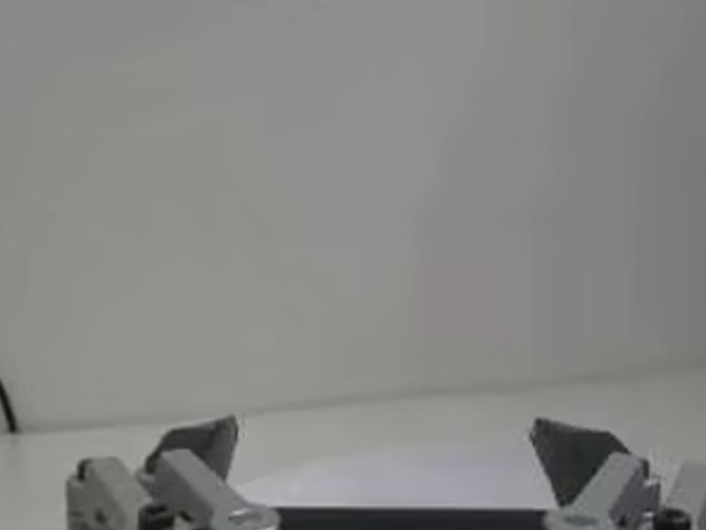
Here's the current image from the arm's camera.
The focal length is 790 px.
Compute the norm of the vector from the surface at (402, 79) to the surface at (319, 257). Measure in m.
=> 0.161m
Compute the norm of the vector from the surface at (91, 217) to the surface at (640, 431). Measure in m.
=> 0.462m
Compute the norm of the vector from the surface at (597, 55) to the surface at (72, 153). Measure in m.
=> 0.440m
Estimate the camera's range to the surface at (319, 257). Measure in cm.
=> 66.2cm
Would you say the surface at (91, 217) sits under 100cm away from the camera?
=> Yep
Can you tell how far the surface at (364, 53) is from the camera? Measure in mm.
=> 633mm
